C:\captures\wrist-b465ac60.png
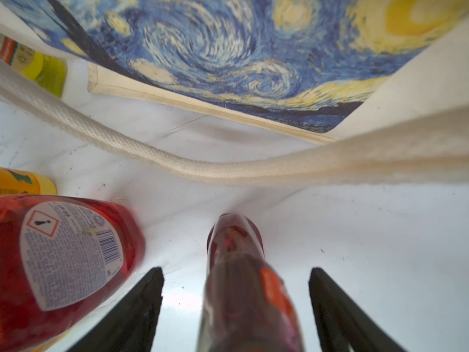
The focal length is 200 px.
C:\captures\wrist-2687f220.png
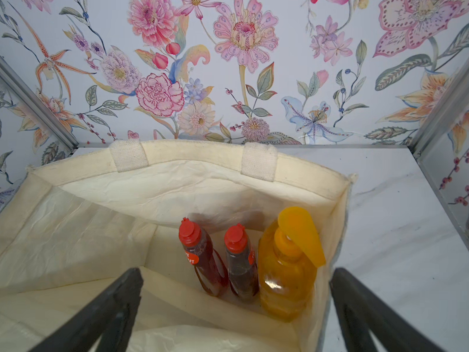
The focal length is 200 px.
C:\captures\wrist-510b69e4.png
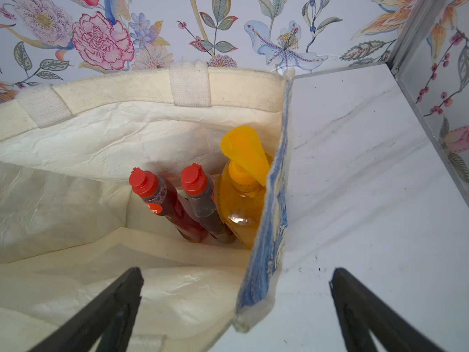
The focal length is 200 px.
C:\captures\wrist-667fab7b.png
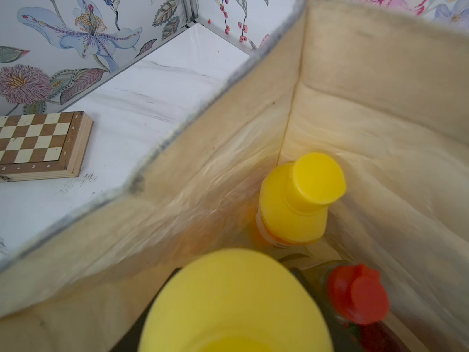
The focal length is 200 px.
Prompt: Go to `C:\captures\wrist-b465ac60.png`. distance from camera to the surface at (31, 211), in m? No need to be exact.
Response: 0.13

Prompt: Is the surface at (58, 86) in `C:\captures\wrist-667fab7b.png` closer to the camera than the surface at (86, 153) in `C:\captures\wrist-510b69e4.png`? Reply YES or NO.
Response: NO

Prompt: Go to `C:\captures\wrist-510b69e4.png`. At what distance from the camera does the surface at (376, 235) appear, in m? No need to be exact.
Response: 0.35

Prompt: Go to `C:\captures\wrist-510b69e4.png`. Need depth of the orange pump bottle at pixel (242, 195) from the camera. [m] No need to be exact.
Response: 0.21

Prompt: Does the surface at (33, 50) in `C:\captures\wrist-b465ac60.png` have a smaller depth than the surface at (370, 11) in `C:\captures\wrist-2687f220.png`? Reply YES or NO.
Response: YES

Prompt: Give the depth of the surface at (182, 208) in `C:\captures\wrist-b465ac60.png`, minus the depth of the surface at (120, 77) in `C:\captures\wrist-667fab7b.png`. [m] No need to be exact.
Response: -0.22

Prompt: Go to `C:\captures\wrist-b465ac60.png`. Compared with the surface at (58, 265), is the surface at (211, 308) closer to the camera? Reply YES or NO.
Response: YES

